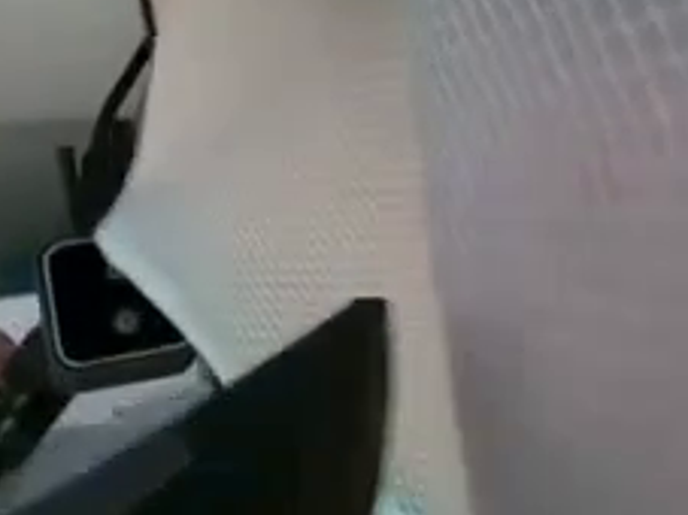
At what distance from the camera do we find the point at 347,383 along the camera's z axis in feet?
0.29

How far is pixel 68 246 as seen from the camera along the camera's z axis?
0.35 metres

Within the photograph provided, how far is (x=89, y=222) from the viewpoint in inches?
14.10

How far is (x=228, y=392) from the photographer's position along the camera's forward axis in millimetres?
85

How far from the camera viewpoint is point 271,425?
7.6 cm

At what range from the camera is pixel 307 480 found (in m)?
0.08
